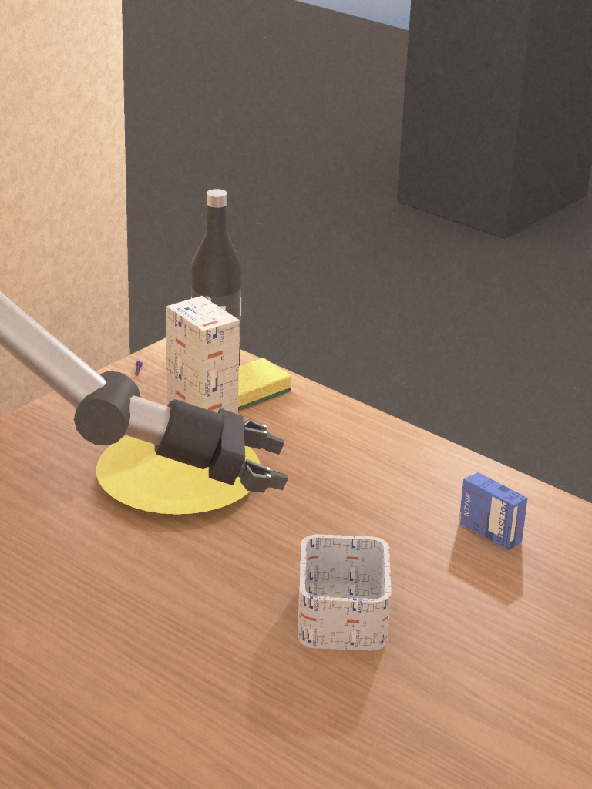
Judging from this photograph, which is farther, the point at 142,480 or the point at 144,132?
the point at 144,132

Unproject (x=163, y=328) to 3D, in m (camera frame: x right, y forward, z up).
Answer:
(-0.390, 4.543, 0.194)

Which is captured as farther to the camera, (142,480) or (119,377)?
(142,480)

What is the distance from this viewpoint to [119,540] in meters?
2.01

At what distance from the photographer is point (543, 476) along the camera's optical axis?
12.816 ft

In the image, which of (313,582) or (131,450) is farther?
(131,450)

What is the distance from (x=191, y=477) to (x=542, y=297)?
2855 mm

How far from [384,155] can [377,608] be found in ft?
13.80

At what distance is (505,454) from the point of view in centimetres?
399.4

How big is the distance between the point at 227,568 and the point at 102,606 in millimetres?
174

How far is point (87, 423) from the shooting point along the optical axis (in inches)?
70.37

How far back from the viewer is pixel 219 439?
1812mm

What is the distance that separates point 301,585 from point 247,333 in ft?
9.02

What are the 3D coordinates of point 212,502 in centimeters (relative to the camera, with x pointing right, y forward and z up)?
(-11.3, 207.4, -14.6)

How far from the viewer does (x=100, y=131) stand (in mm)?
2450

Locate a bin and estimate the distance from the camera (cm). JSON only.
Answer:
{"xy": [344, 578], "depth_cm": 193.8}

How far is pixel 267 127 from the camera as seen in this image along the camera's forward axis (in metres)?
6.06

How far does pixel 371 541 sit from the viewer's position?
190.9 centimetres
